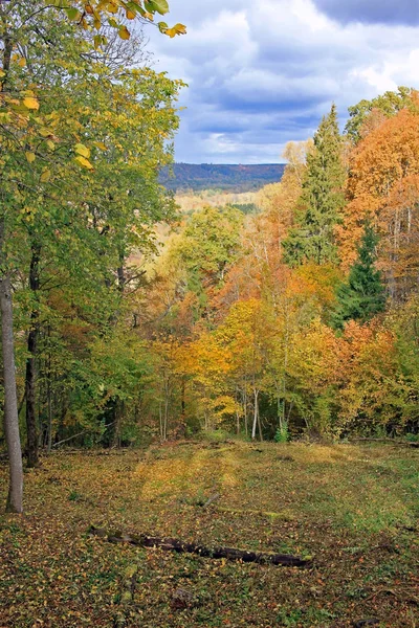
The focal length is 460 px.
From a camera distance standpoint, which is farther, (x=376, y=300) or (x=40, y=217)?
(x=376, y=300)

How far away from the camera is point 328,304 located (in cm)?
2944

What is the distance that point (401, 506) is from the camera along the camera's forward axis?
9180 millimetres

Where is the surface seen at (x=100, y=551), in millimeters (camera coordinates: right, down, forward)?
(-1582, 3430, 6707)

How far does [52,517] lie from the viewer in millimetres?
8492

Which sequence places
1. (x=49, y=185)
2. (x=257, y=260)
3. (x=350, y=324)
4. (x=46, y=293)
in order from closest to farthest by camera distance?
1. (x=49, y=185)
2. (x=46, y=293)
3. (x=350, y=324)
4. (x=257, y=260)

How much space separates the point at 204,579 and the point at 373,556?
2400 mm

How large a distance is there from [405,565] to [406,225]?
30070mm

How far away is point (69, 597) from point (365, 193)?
34.6m

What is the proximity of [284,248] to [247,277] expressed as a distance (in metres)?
3.85

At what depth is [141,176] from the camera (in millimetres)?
14516

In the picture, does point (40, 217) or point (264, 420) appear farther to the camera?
point (264, 420)

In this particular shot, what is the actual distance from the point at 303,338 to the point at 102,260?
55.1ft

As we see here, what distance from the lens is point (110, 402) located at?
70.6 feet

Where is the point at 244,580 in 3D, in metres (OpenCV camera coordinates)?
(0.45, 3.44, 5.98)

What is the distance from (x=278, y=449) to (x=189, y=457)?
3369 mm

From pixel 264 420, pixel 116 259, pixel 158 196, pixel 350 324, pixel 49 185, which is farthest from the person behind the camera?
pixel 264 420

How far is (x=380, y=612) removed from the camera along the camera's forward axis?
493 cm

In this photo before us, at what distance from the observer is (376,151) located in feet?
109

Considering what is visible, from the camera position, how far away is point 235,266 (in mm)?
41938

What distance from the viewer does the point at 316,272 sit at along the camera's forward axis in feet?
105

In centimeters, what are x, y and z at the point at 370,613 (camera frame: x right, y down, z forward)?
(171, 320, 495)

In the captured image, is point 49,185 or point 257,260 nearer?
point 49,185
